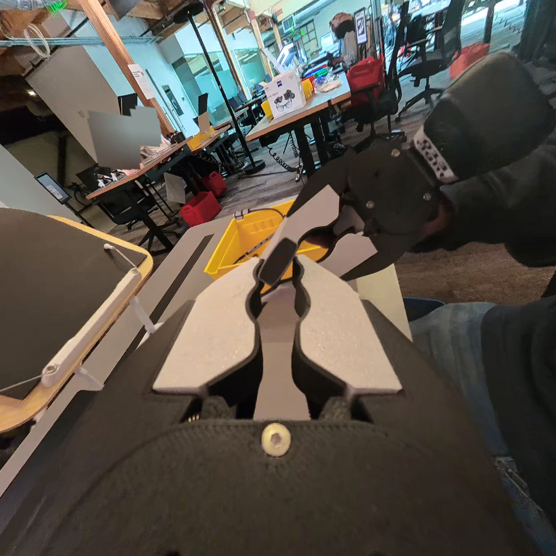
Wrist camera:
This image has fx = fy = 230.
1. How far back from the lens is the spot at (110,197)? Give it in centimetres.
260 centimeters
2. If I drew a straight line from the spot at (73,41) to the spot at (173,279), how long would it be? Give it in centimetres.
675 centimeters
3. From the camera, how far is the spot at (115,232)? Give it in centimetres.
451 centimeters
